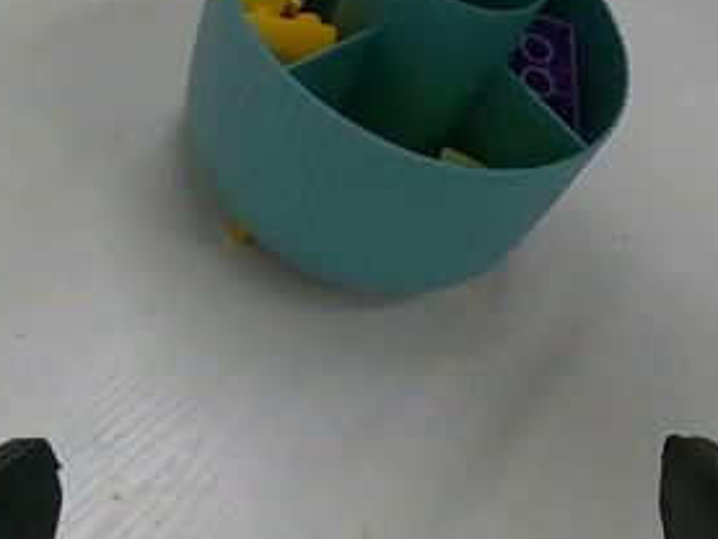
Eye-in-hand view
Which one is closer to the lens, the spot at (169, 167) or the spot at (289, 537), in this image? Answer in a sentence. The spot at (289, 537) is in front.
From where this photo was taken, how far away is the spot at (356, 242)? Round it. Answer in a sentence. Its depth is about 0.35 m.
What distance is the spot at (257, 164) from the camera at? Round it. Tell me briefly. Roughly 0.34 m.
